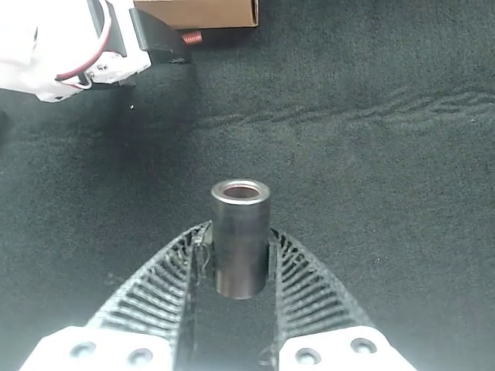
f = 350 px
(1) Give the true size of the upright sleeve @ (240, 209) along its longest axis. [inches] Just the number.
Solution: 1.6
(2) Planning a pinch grasp: is the upright sleeve @ (240, 209) narrower than the 0.3 inches finger gap? True or false?
Solution: False
(3) Estimate the camera's range to the upright sleeve @ (240, 209). [inches] Just the number.
Solution: 4.2
